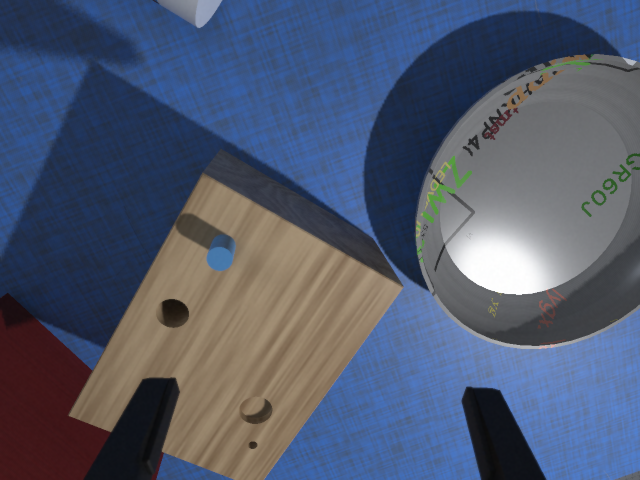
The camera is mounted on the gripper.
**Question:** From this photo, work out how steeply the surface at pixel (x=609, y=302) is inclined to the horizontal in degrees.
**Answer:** around 58 deg

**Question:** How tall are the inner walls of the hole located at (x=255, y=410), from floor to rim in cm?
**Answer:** around 0.4 cm

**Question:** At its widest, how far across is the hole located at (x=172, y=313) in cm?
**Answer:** around 1.3 cm

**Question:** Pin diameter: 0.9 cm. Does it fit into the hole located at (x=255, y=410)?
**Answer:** yes

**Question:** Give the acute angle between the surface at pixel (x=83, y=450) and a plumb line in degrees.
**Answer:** around 0 deg

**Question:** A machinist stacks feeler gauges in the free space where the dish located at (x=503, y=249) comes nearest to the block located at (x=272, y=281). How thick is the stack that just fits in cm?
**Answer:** around 1.5 cm

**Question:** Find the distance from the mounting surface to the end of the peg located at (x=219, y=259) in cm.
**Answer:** around 1.4 cm

